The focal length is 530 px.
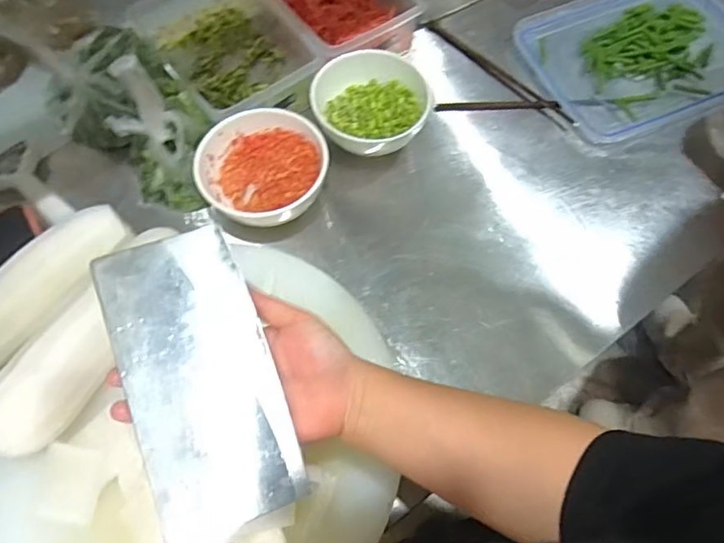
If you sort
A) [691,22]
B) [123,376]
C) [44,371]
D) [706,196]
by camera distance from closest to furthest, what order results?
[123,376]
[44,371]
[706,196]
[691,22]

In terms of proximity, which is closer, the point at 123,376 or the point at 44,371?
the point at 123,376

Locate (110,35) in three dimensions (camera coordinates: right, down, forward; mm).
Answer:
(-300, -283, 644)

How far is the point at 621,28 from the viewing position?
2.332 ft

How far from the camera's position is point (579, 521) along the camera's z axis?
29.4 centimetres

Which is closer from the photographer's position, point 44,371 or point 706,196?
point 44,371

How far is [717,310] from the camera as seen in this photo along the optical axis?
105.5 centimetres

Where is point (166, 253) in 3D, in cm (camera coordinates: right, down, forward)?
(-13.2, -1.3, 36.4)

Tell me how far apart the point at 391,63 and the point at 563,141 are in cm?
23.5

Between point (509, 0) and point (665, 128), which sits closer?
point (665, 128)

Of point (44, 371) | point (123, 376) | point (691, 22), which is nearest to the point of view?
point (123, 376)

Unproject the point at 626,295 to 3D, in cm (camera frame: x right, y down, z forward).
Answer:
(28.8, 2.6, 56.1)

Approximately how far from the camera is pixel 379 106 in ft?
2.046

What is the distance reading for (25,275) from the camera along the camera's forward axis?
519 millimetres

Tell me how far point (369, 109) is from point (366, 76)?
0.055 meters

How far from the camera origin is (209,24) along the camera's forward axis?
0.719m

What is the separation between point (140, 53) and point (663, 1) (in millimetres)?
707

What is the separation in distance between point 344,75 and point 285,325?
0.402m

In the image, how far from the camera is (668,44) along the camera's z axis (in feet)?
2.301

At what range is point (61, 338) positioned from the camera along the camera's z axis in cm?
44.2

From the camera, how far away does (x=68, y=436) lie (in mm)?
477

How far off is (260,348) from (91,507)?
0.240 metres

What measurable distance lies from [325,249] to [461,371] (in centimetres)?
19.9
